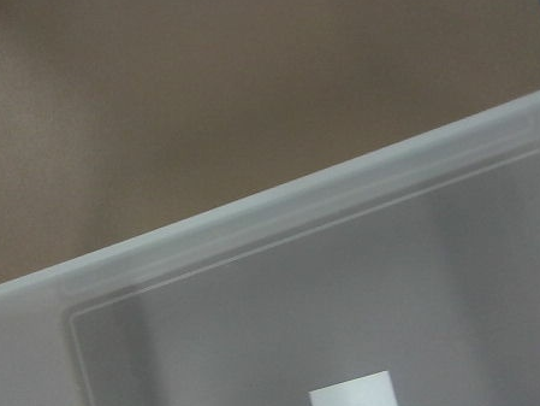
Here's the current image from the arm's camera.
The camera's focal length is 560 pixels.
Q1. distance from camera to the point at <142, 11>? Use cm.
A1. Roughly 34.6 centimetres from the viewpoint.

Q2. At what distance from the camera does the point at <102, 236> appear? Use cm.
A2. Roughly 33.5 centimetres.

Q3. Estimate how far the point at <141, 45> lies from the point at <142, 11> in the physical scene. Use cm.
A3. Best guess: 2.2 centimetres.

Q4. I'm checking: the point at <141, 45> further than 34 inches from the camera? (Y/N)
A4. N

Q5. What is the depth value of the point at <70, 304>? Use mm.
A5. About 332 millimetres from the camera.

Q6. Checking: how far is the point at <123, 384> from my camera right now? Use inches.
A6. 12.8 inches from the camera.

